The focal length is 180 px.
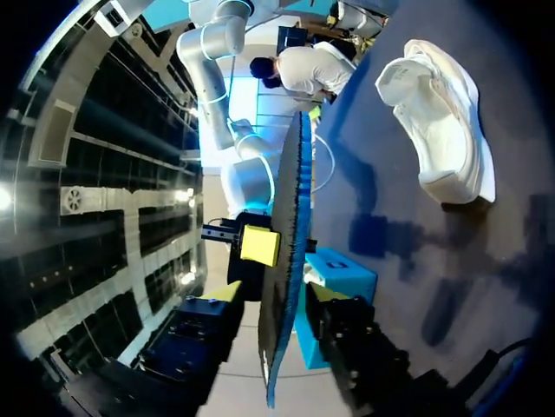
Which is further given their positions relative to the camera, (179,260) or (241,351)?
(179,260)

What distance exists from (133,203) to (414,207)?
4.895m

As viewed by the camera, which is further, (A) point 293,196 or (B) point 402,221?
(B) point 402,221

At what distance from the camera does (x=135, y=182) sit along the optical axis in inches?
137.08

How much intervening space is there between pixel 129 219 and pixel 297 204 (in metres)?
4.775

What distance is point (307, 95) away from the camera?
170.9cm

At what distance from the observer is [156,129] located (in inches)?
150.72

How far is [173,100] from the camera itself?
4.167m

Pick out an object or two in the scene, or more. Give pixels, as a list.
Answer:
- insole (286,260)

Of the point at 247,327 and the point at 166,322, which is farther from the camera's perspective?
the point at 166,322

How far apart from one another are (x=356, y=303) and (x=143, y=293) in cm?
537.7

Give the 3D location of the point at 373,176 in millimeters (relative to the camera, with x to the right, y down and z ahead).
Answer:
(256, -94, 429)

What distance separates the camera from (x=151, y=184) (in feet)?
13.293

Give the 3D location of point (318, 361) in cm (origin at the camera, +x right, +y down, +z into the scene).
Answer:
(11.6, 40.2, 36.5)

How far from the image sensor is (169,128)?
171.26 inches

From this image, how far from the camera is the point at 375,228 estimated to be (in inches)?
16.13

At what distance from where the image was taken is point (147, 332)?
3330 millimetres

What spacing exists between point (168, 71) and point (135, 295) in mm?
6223
